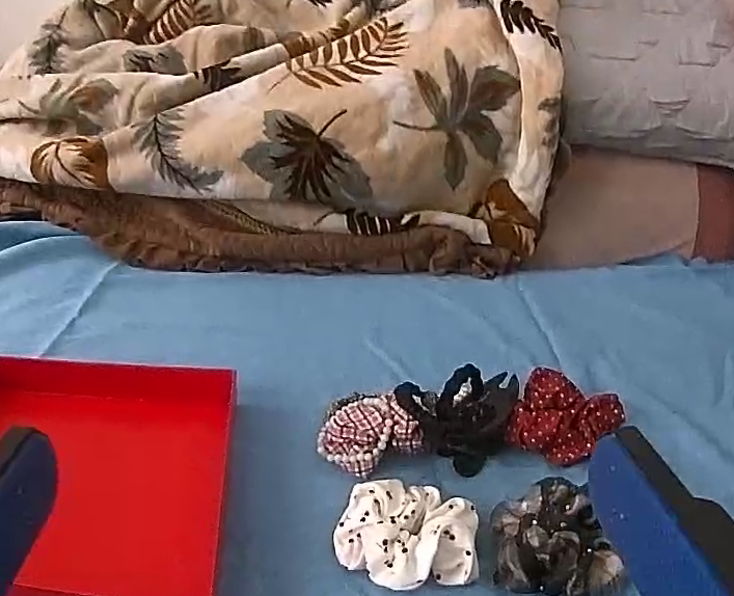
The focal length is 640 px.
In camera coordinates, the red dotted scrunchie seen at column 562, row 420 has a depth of 0.47m.
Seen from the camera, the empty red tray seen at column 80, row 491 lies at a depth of 0.40m.
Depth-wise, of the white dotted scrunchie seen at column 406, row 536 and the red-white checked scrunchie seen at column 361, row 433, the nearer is the white dotted scrunchie.
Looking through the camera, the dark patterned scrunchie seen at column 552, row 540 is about 0.34m away.
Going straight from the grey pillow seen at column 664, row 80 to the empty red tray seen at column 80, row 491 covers 0.81m.
